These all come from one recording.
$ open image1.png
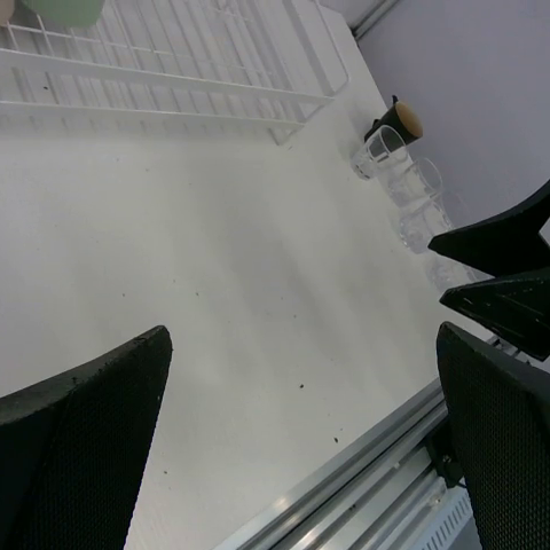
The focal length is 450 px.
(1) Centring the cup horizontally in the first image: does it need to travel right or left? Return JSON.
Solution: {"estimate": "left"}
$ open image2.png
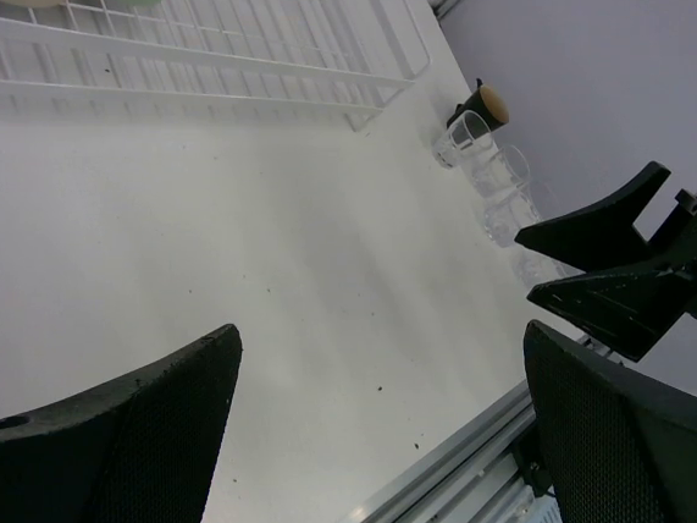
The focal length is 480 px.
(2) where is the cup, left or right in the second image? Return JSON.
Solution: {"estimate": "right"}
